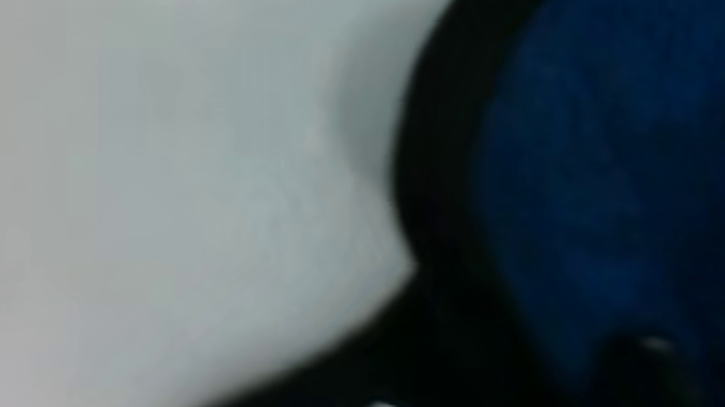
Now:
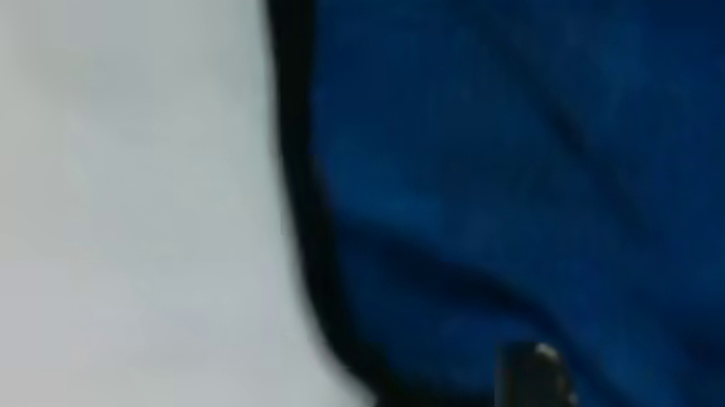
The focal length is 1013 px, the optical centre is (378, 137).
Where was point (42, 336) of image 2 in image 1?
out of view
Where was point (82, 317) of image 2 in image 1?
out of view
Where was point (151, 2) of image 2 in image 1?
out of view
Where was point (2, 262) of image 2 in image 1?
out of view
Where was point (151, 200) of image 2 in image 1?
out of view
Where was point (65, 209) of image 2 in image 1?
out of view
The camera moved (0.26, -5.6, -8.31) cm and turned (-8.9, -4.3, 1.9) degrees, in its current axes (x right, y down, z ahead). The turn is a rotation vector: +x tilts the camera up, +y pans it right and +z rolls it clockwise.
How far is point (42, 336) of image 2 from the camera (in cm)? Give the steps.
Same point in image 1: out of view, so can't triangulate
Depth ~ 21.2 cm
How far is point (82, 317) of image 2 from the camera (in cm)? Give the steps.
Same point in image 1: out of view, so can't triangulate
Depth ~ 21.0 cm
